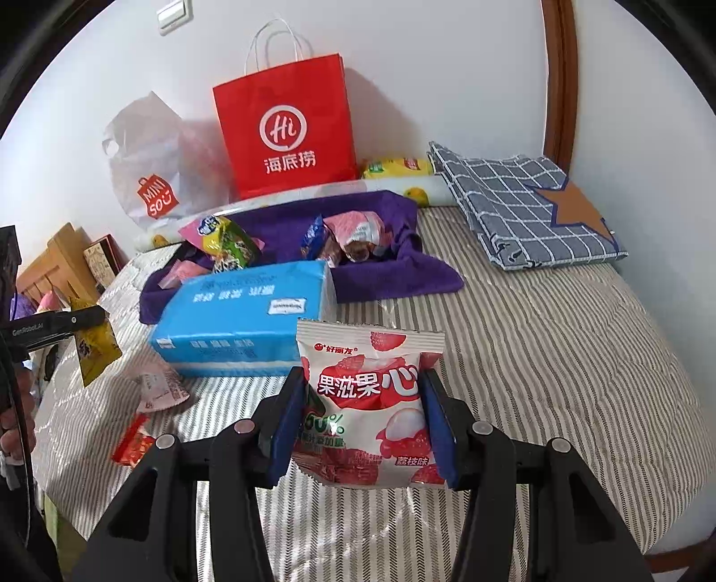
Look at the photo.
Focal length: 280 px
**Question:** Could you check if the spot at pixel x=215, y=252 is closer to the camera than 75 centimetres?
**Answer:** yes

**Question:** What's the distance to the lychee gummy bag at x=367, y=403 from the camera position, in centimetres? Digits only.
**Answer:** 9.6

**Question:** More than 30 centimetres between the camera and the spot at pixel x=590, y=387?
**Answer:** no

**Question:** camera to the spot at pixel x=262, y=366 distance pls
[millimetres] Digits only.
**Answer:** 200

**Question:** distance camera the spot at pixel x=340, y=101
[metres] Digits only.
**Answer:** 0.347

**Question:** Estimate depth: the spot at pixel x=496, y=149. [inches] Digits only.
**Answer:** 19.4

